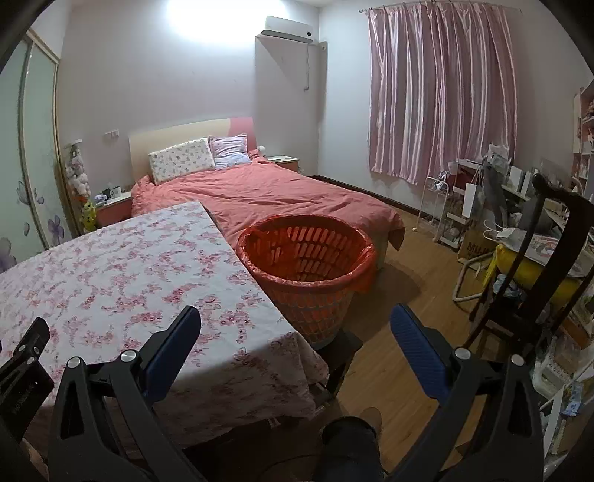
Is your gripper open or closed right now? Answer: It is open
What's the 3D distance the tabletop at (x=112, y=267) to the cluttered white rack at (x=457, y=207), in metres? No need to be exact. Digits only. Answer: 2.3
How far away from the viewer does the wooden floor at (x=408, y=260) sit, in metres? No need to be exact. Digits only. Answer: 1.6
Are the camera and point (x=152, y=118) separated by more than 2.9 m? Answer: no
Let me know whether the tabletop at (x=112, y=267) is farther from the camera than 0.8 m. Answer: no
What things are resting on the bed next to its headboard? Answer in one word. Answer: Pillows
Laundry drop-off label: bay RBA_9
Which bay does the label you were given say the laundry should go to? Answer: Bay RBA_9
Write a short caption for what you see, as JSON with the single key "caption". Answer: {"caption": "A bedroom with an orange basket, a floral cloth and a striped pink curtain"}
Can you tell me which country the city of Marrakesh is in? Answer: Morocco
